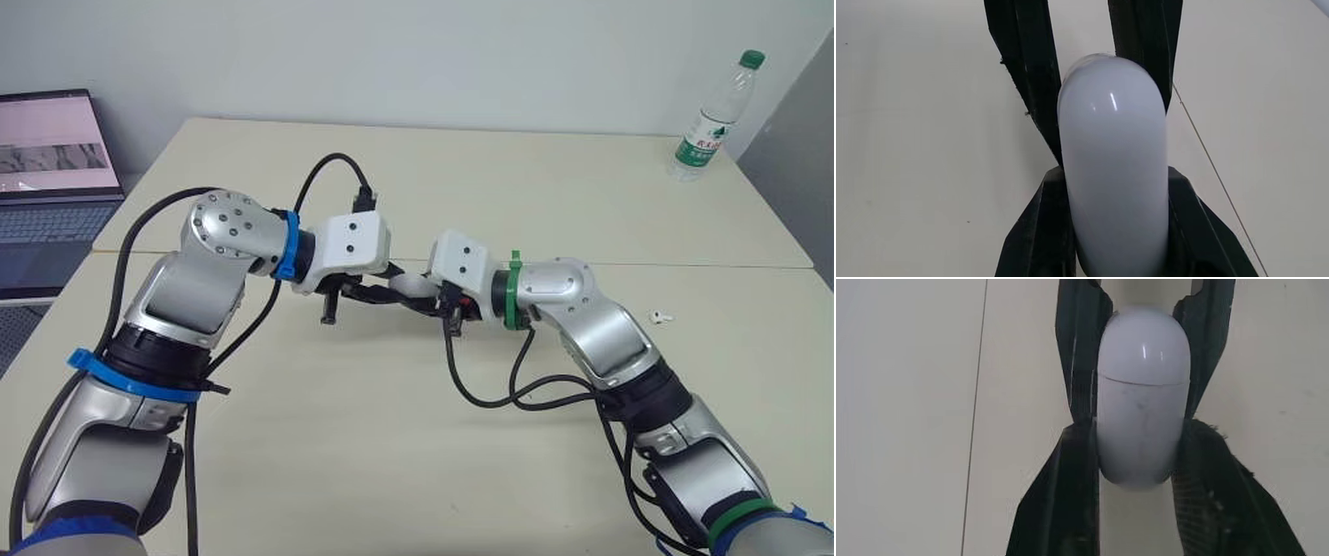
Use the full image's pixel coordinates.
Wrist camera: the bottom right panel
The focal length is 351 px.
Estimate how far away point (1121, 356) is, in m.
0.075
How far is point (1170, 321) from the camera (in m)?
0.081
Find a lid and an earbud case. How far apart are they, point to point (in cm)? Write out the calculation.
Lid: pixel (1143, 342), depth ≈ 7.5 cm
Earbud case: pixel (1141, 398), depth ≈ 7.5 cm
Gap in the image plane ≈ 1.2 cm
Depth gap = 7.5 - 7.5 = 0.0 cm
Total distance = sqrt(gap in the image plane^2 + depth gap^2) = sqrt(1.2^2 + 0.0^2) = 1.2 cm
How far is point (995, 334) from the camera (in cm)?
28.7
